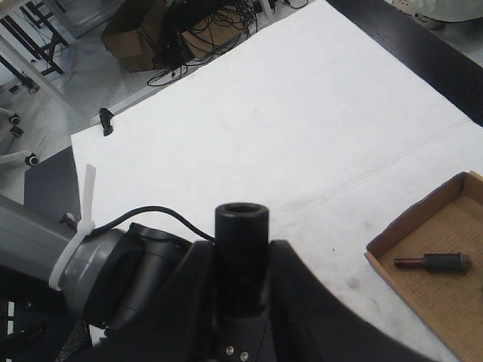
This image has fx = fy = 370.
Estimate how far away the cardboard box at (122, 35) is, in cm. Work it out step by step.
Real size ~ 30.6 cm
Edges: (101, 35), (160, 35)
Apparent size = 160 - 101 = 59 px
Distance = focal length * real size / apparent size = 370 * 30.6 / 59 = 191.9 cm
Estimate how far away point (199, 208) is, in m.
0.573
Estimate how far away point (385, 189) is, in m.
0.485
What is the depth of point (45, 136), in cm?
216.7
